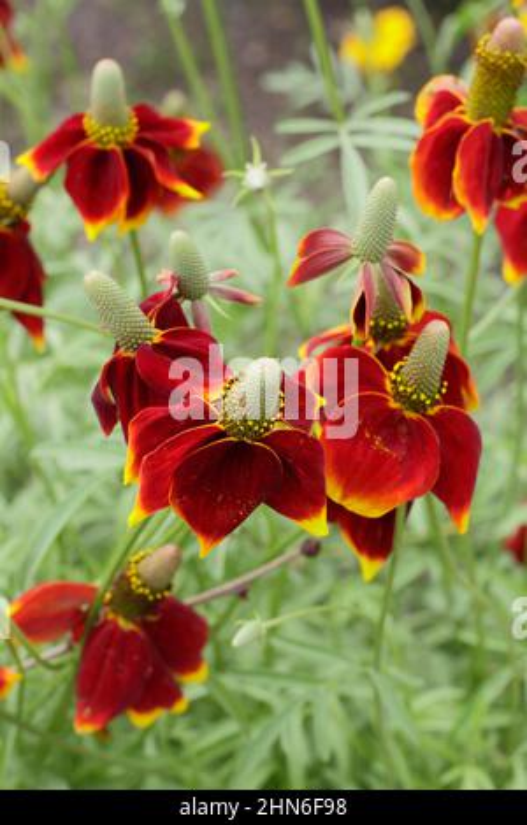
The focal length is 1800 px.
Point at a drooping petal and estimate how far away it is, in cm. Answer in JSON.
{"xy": [457, 462], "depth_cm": 35.7}
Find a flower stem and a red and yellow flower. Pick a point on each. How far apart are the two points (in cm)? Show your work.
Flower stem: at (389, 588), depth ≈ 39.1 cm
Red and yellow flower: at (397, 439), depth ≈ 35.2 cm
Difference across the image ≈ 3.3 cm
Depth difference = 39.1 - 35.2 = 3.9 cm
Distance = sqrt(difference across the image^2 + depth difference^2) = sqrt(3.3^2 + 3.9^2) = 5.1 cm
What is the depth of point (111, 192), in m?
0.417
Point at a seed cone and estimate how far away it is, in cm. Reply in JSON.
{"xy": [376, 222], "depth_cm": 35.1}
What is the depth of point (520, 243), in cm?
43.3
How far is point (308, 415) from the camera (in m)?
0.343
